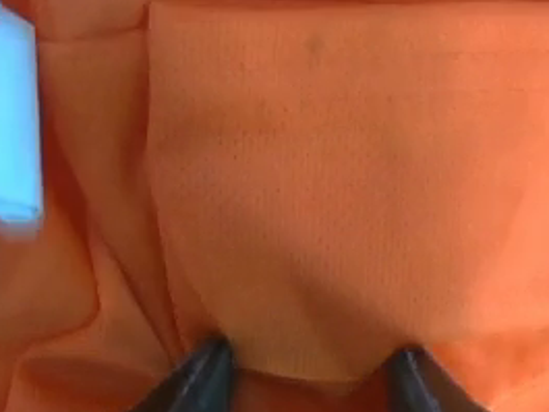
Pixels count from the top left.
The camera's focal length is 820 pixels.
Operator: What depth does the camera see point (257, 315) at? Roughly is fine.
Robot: approx. 136 millimetres
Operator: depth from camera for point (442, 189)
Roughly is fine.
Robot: approx. 134 millimetres
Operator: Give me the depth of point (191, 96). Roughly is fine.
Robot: approx. 124 millimetres
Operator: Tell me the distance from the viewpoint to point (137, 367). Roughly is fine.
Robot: approx. 138 millimetres
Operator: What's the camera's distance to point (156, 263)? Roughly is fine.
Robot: approx. 135 millimetres
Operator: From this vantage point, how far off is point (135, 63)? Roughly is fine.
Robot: approx. 126 millimetres
